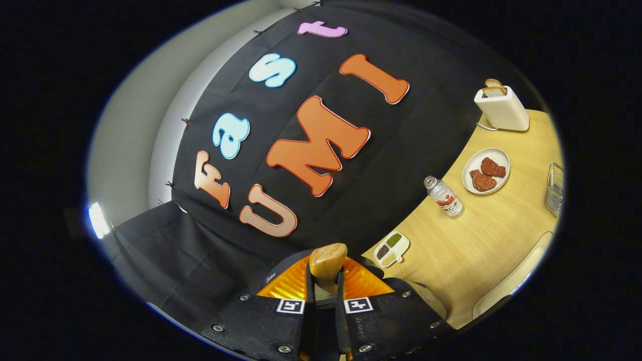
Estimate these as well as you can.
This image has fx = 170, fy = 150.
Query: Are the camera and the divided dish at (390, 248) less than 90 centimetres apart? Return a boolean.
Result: True
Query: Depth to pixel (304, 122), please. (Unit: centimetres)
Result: Pixel (304, 122) lies at roughly 56.8 centimetres from the camera.
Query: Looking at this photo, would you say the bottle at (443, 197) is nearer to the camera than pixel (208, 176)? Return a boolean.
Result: True
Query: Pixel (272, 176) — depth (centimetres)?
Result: Along the camera's viewing axis, pixel (272, 176) is 67.0 centimetres out.
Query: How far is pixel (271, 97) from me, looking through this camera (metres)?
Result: The camera sees pixel (271, 97) at a depth of 0.548 metres.
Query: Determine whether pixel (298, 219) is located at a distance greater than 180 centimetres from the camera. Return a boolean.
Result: False
